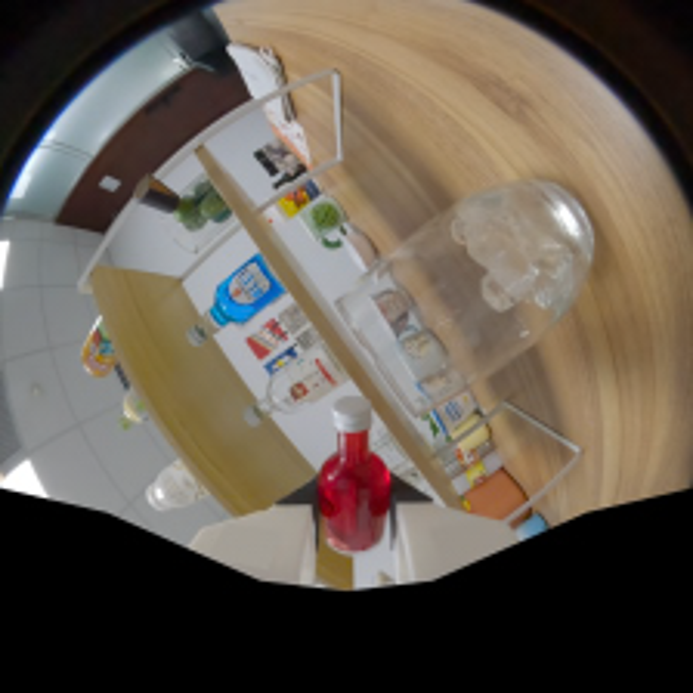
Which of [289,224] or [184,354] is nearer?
[184,354]

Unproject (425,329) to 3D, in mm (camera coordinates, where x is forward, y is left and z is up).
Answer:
(84, -25, 6)

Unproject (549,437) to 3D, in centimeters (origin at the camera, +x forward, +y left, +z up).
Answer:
(27.7, -27.7, -12.3)

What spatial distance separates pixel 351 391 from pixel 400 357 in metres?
2.02

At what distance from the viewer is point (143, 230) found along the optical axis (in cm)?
193.1

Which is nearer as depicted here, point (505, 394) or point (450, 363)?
point (450, 363)

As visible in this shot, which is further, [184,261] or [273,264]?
[184,261]

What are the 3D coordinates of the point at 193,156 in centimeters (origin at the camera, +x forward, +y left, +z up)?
(182.9, 154.2, 193.7)

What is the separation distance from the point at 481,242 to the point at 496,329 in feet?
0.10

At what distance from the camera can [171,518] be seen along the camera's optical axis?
49.42 inches

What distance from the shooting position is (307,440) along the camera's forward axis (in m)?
2.15

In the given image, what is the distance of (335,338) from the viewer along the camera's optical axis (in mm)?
179

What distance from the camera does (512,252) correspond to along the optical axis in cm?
7.9

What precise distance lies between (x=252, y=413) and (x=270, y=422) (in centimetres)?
17.7

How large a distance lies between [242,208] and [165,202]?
0.06 m

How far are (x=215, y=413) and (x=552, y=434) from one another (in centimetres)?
41.0

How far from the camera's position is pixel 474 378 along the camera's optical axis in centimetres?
9.7

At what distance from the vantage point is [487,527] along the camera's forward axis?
0.211 ft

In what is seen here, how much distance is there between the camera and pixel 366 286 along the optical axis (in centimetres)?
9.5

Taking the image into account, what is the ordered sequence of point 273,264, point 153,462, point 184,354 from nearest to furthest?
point 273,264 < point 184,354 < point 153,462

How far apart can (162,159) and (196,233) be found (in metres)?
3.07

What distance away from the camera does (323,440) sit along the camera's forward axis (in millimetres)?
2141

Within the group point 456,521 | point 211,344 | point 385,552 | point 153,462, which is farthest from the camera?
point 153,462
